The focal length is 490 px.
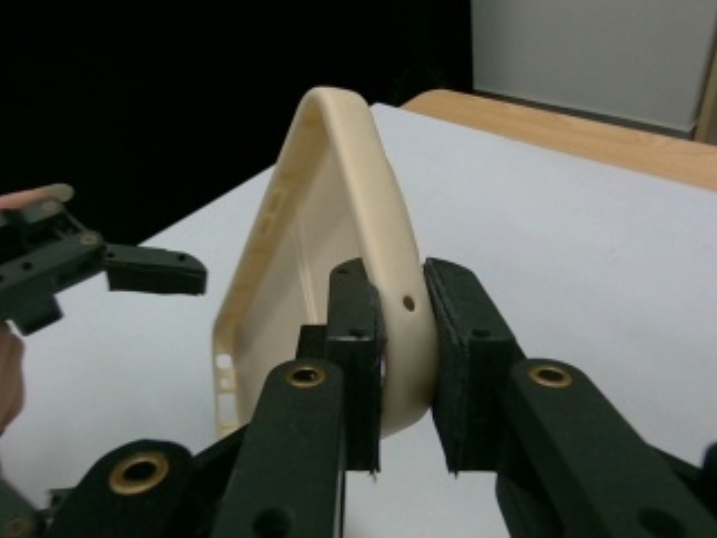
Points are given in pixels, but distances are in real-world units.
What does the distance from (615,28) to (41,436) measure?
1567mm

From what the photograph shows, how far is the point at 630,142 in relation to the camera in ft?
1.553

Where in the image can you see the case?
(352, 202)

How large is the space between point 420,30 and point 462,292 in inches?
60.59

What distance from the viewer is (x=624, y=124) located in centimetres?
148.1

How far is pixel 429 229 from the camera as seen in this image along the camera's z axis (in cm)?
41.2

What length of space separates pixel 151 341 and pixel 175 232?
0.149 metres

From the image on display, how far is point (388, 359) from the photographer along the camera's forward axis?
8.8 cm

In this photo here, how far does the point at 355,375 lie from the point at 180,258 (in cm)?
15.2

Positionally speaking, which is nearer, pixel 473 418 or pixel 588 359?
pixel 473 418

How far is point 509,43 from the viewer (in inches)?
62.90

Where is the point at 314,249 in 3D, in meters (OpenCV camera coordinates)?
(-0.016, -0.007, 0.174)

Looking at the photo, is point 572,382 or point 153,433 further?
point 153,433

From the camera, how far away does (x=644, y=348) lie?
0.285m

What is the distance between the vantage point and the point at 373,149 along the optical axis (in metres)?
0.120

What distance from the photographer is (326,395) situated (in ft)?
0.218

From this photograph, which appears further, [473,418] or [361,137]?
[361,137]

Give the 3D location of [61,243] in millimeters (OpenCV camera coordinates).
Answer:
(-119, -10, 193)
